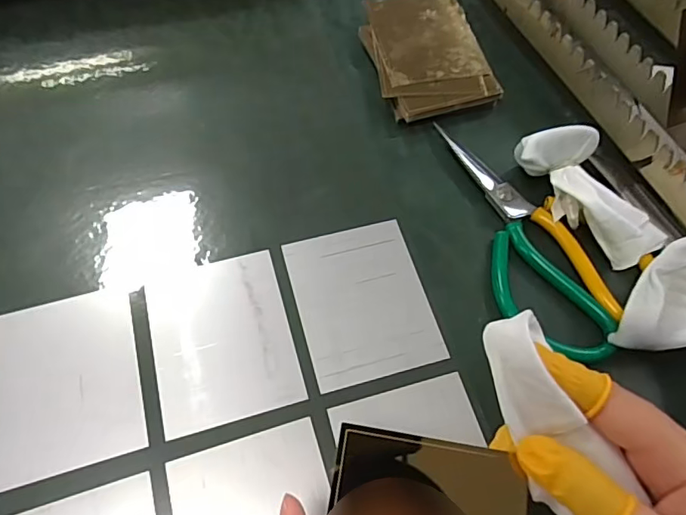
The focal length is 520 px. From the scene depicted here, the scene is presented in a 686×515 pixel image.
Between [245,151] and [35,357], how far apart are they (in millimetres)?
186

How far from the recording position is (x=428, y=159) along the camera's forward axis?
0.38m

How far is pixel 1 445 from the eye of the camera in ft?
0.91

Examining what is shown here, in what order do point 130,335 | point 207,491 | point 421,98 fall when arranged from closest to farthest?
1. point 207,491
2. point 130,335
3. point 421,98

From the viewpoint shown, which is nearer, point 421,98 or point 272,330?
point 272,330

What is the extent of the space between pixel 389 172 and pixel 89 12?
296 mm

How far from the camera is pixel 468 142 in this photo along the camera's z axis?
0.39m

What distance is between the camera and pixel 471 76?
0.40 meters

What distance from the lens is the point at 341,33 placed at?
0.43m

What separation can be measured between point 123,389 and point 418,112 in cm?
27.0

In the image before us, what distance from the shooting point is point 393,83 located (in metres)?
0.39

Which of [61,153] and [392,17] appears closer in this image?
[61,153]

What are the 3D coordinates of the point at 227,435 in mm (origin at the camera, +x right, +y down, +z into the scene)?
(-64, 98, 286)

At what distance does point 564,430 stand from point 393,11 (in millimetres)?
348

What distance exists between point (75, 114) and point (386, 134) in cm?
22.9

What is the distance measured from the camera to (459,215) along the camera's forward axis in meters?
0.36

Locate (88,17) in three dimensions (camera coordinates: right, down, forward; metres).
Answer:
(-0.214, -0.202, 0.433)

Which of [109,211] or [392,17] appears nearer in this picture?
[109,211]

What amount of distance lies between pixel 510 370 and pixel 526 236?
0.496 ft

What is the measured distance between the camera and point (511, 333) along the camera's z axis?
216mm

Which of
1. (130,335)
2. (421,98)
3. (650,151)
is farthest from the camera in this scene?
(421,98)

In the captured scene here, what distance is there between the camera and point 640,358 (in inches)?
12.38

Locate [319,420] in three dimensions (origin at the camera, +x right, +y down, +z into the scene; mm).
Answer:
(-13, 90, 290)
